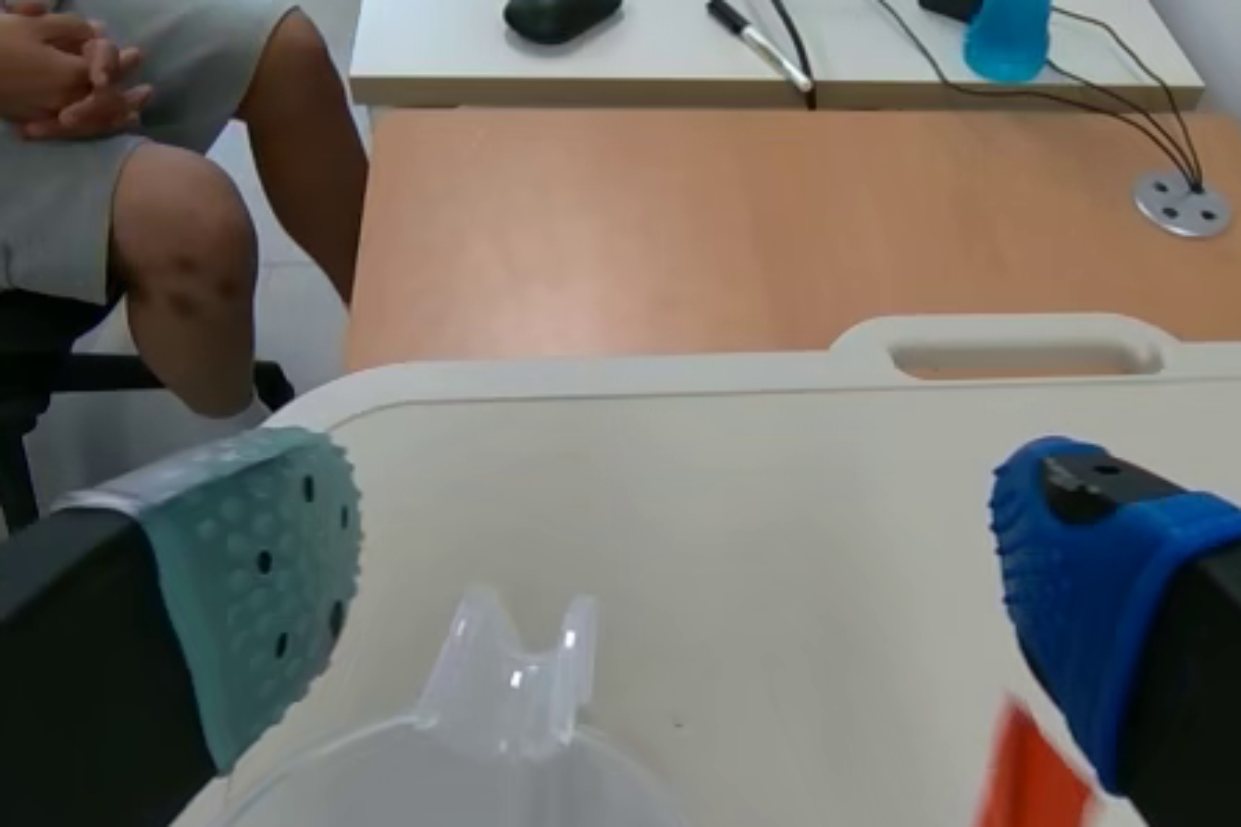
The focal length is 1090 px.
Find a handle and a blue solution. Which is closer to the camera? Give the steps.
Handle: pixel (912, 345), depth ≈ 39.9 cm
Blue solution: pixel (1011, 29), depth ≈ 85.0 cm
Depths: 39.9 < 85.0
Closer: handle
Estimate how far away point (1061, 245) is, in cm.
76.8
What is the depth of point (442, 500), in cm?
33.0
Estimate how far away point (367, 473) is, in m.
0.332
